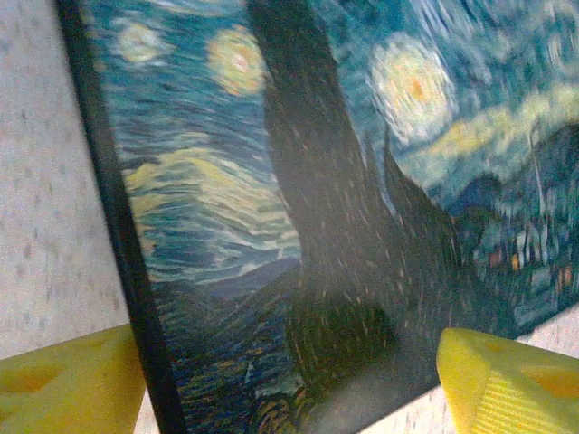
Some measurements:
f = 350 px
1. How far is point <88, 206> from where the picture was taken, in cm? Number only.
14.3
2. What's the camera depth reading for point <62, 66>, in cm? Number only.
14.0
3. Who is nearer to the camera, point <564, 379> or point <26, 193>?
point <564, 379>
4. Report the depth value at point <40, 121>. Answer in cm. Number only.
13.6
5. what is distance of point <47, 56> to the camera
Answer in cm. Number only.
13.8
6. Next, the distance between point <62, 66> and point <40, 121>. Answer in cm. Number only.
2.4
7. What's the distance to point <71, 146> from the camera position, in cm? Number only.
14.1
